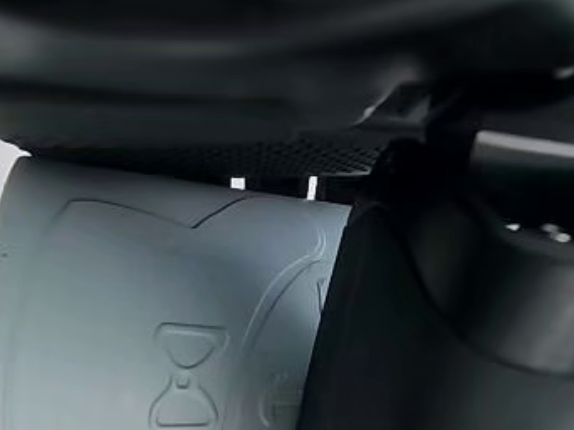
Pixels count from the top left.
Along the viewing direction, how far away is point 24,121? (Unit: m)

0.062

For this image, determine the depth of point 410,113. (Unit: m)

0.065

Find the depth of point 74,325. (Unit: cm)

8.1

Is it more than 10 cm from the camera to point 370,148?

no

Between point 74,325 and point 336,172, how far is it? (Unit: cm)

5.2

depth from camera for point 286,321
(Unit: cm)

8.8

